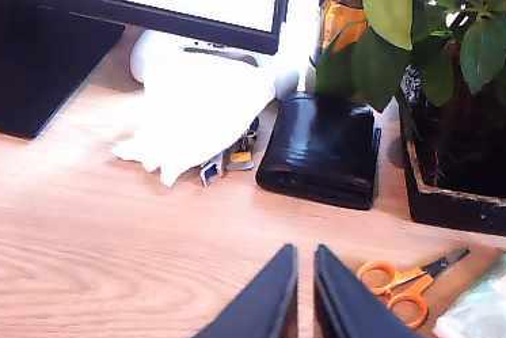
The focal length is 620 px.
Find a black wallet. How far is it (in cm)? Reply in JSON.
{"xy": [320, 154], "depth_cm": 49.5}
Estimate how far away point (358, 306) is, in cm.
10.0
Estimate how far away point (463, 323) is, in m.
0.386
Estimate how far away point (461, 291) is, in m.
0.439
